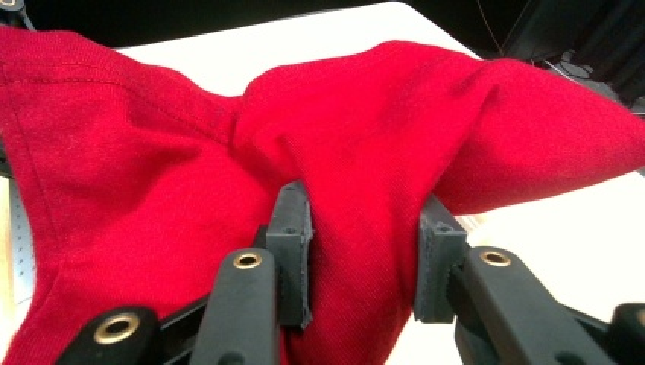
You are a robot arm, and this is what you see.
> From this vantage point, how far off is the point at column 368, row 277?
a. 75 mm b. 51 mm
a
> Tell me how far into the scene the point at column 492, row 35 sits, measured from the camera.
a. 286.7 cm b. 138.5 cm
b
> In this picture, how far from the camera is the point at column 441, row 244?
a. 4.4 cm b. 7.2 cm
b
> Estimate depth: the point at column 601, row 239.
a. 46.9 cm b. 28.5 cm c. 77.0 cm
b
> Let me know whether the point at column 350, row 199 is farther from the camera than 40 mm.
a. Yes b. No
a
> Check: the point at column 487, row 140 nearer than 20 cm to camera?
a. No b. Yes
b
